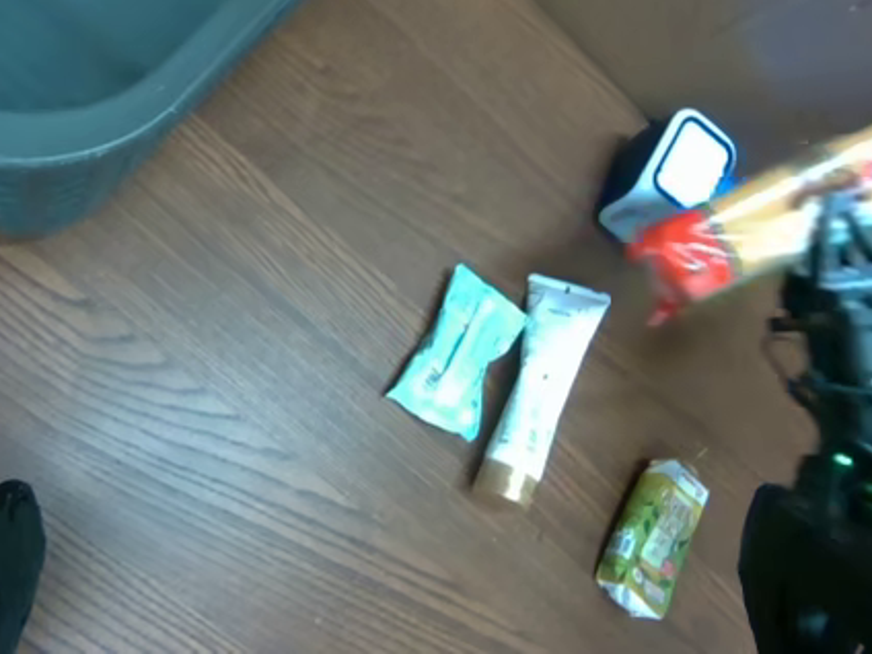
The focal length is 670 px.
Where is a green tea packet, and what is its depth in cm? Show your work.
Pixel: (648, 550)
Opposite edges: (625, 608), (678, 463)
Apparent size = √((678 − 625)² + (608 − 463)²) = 154 px
Real size ≈ 13.5 cm
Depth = focal length × real size / apparent size = 670 × 13.5 / 154 = 58.7 cm
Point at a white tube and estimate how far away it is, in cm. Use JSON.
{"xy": [566, 307], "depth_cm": 59.3}
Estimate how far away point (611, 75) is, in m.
0.73
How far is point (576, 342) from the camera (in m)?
0.58
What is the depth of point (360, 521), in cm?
50.5
